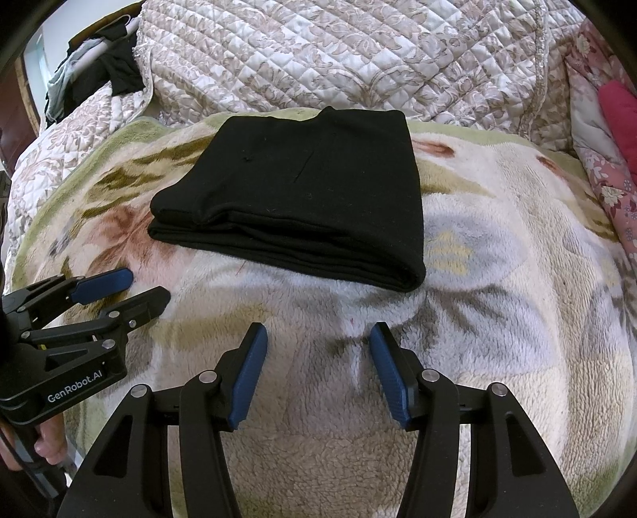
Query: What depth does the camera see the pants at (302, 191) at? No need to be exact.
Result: ~6in
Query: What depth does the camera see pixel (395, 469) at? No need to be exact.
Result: ~3in
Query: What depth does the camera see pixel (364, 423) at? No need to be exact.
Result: ~4in
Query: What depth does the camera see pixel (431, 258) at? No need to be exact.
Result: ~6in
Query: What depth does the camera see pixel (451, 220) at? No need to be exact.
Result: ~6in
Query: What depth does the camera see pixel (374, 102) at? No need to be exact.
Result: ~12in
